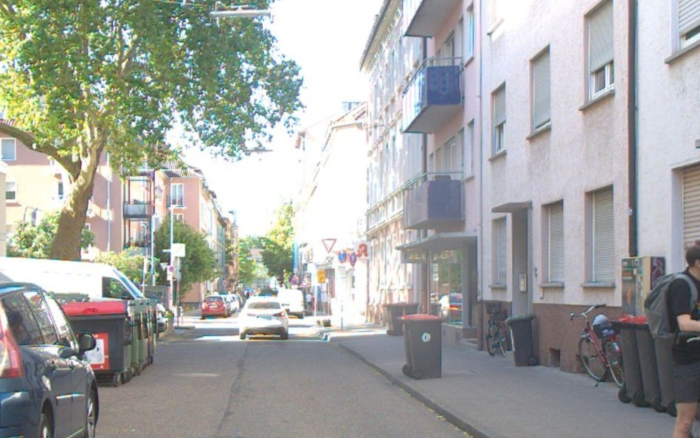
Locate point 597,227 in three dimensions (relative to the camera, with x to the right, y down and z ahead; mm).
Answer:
(3999, 146, 19620)

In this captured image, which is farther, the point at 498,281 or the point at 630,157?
the point at 498,281

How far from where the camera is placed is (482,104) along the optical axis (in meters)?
28.5

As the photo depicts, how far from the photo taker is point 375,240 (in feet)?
183

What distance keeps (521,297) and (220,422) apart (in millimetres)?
11717

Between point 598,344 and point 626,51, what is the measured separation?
4159mm

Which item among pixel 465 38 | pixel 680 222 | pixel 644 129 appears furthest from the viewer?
pixel 465 38

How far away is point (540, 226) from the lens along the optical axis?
2281 cm

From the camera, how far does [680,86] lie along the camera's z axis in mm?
15361

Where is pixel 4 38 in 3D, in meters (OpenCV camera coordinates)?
(-13.37, -6.64, 45.83)

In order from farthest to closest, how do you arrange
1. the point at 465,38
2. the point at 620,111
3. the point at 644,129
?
1. the point at 465,38
2. the point at 620,111
3. the point at 644,129

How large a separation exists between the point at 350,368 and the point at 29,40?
61.6 feet

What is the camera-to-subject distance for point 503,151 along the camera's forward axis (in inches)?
1021

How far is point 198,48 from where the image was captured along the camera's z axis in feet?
146

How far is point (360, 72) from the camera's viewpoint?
197ft

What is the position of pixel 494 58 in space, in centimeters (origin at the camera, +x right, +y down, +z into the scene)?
(322, -340, 2720)

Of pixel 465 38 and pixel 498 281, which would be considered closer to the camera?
pixel 498 281

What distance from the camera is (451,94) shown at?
3102 centimetres

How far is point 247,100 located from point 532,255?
27.6 m

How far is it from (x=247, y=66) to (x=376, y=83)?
739 centimetres

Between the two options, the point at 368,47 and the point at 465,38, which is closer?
the point at 465,38

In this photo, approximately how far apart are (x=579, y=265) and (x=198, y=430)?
29.2 ft

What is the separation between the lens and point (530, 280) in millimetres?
23235
